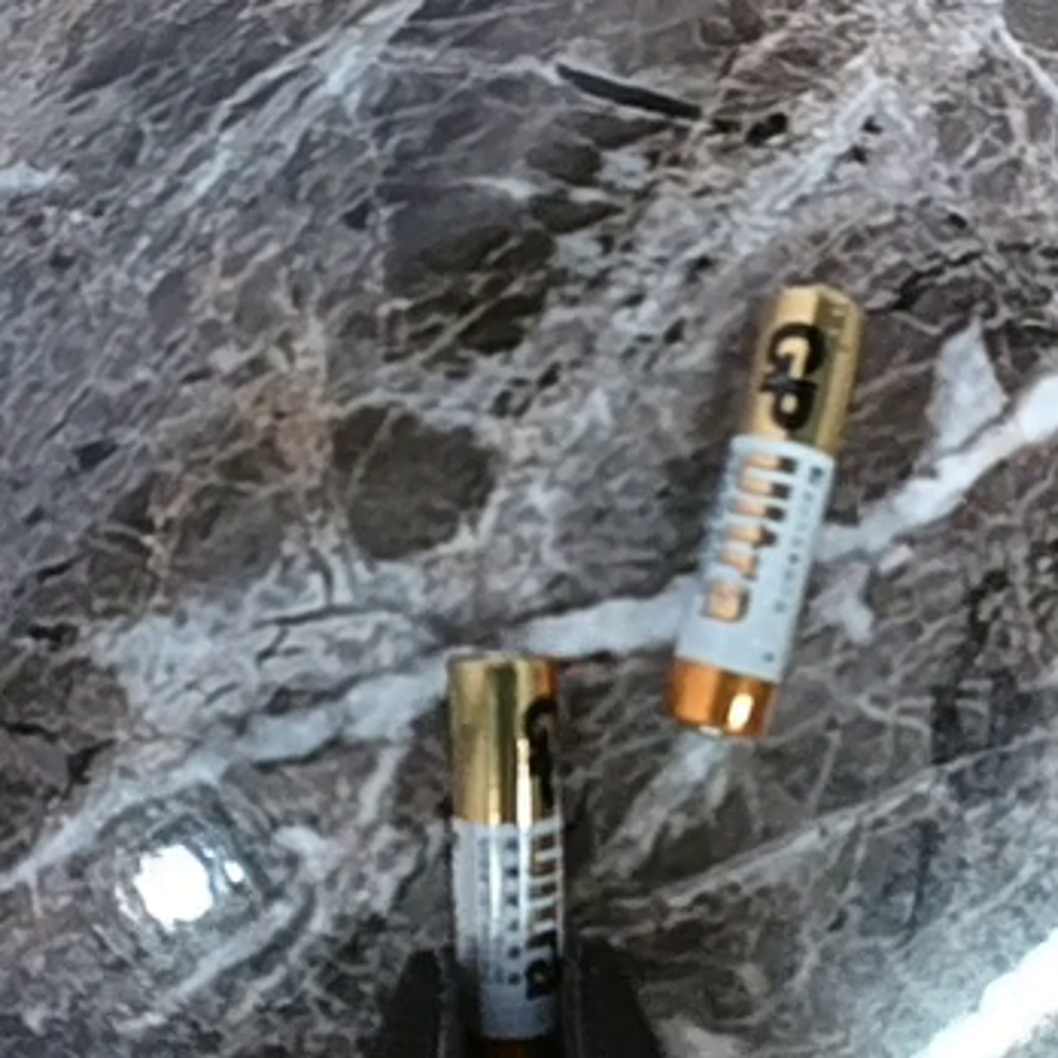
**Question:** Give the depth of the battery near <737, 636> relative to the camera. I need it in centimetres. Return JSON.
**Answer:** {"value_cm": 9.2}

**Question:** Whats the length of the battery near <737, 636>
I need it in centimetres. Return JSON.
**Answer:** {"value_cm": 4.4}

